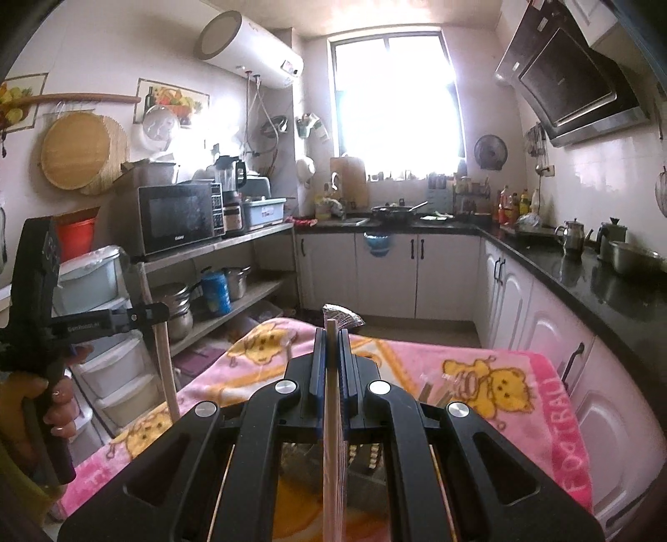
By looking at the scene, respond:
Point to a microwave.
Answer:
[179,216]

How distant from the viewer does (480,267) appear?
1.40 metres

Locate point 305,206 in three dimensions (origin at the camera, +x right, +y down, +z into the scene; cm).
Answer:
(-21.7, -57.5, 212.2)

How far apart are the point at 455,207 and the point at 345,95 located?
144.2 cm

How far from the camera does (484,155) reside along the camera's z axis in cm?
161.4

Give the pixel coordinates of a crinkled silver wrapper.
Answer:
[344, 314]

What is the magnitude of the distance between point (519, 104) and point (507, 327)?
1874 millimetres

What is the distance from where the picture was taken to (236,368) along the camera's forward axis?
54.1 centimetres

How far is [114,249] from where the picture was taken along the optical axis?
63.8 centimetres

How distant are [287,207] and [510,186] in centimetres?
178.7

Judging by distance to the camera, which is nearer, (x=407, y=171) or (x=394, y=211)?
(x=394, y=211)

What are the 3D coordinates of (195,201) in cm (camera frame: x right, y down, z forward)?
(-59.2, -31.6, 97.2)

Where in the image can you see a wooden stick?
(331, 437)

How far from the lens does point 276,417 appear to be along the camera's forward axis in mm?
64

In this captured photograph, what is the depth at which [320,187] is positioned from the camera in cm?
216.7

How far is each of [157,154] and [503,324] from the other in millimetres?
1899

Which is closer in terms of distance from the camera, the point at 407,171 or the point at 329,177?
the point at 407,171

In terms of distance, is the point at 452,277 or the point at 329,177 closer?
the point at 452,277

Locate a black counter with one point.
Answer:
(583, 271)

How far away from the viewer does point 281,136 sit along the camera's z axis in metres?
1.85

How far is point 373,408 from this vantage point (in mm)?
73
